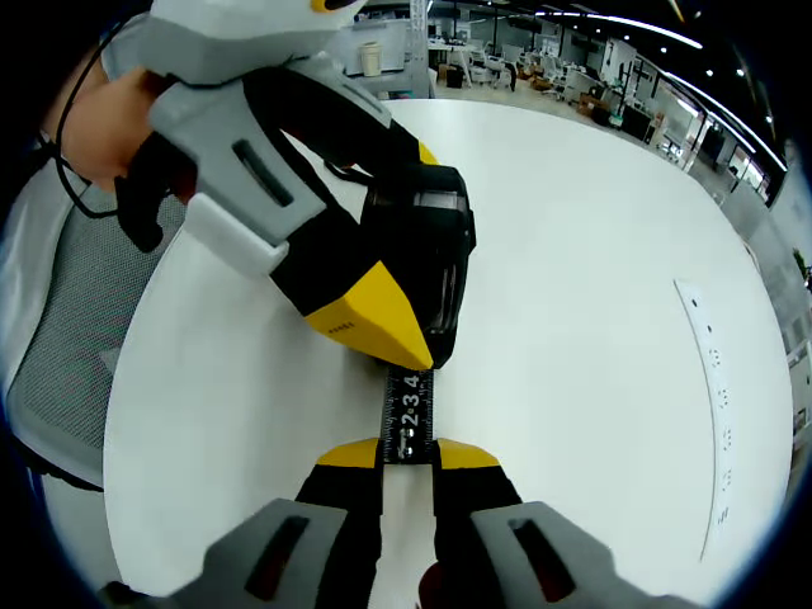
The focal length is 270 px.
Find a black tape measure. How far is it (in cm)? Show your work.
Location: (407, 434)
Edges: (383, 414), (432, 415)
Size in pixels = √((432 − 383)² + (415 − 414)²) = 49 px
Physical size ≈ 2.2 cm
Distance from the camera = focal length × physical size / size in pixels = 270 × 2.2 / 49 = 12.1 cm
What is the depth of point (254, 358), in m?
0.152
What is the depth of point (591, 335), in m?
0.154
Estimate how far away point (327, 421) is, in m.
0.134
